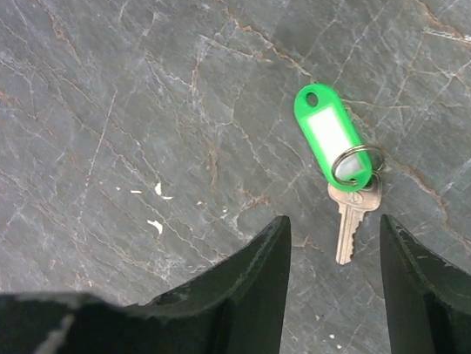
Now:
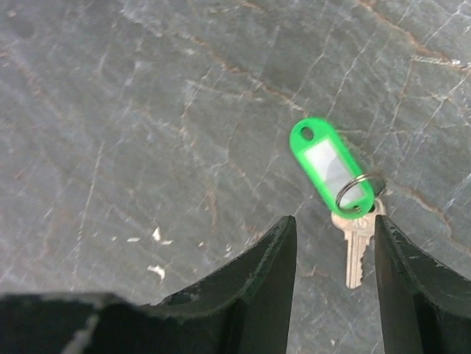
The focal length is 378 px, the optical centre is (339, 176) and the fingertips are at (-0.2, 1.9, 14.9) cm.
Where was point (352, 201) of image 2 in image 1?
[349, 173]
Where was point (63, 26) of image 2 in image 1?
out of view
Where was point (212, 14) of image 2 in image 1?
out of view
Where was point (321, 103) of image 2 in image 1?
[329, 69]
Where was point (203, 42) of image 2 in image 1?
out of view
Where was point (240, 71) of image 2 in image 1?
[253, 31]
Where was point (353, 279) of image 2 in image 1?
[343, 255]
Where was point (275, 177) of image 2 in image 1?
[277, 142]
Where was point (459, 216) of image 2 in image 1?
[456, 201]
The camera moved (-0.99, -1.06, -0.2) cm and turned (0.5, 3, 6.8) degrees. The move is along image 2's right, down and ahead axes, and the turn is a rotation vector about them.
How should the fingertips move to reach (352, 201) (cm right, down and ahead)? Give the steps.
Match in image 1: (349, 173)
Lens distortion: small
With the camera's turn undone = (349, 173) rotated by (-0.5, -3, -6.8) degrees = (329, 176)
Disparity in y = 176 - 201 = -25 px
Pixels from centre = 176 - 176 = 0 px
Depth = (focal length * move down - pixels from centre * move ahead) / disparity = (378 * (-1.06) - 0 * (-0.2)) / (-25) = (-400.68 - 0) / (-25) = -400.68 / (-25) = 16.0 cm
Right of the camera = (x - centre x) * depth / focal length = (352 - 339) * 16.0 / 378 = 0.6 cm
Down from the camera = (y - centre y) * depth / focal length = (201 - 176) * 16.0 / 378 = 1.1 cm
From the fingertips = (right, down, depth) - fingertips = (0.6, 1.1, 16.0) - (-0.2, 1.9, 14.9) = (0.8, -0.8, 1.1) cm
Would the fingertips close on that exact spot? maybe
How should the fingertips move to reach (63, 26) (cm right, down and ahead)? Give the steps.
Match in image 1: out of view, so can't triangulate
Depth by eye ≈ 16.8 cm
Right of the camera ≈ -12.5 cm
Down from the camera ≈ -6.8 cm
From the fingertips = (right, down, depth) - fingertips = (-12.5, -6.8, 16.8) - (-0.2, 1.9, 14.9) = (-12.3, -8.7, 1.9) cm
Would the fingertips close on that exact spot? no
